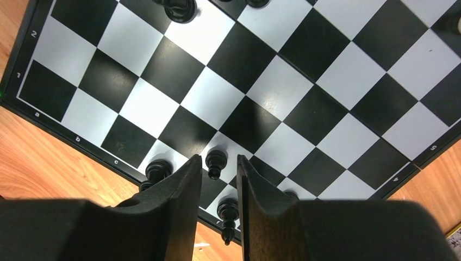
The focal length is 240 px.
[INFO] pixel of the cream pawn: not visible
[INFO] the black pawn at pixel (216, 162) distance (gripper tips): 2.0cm
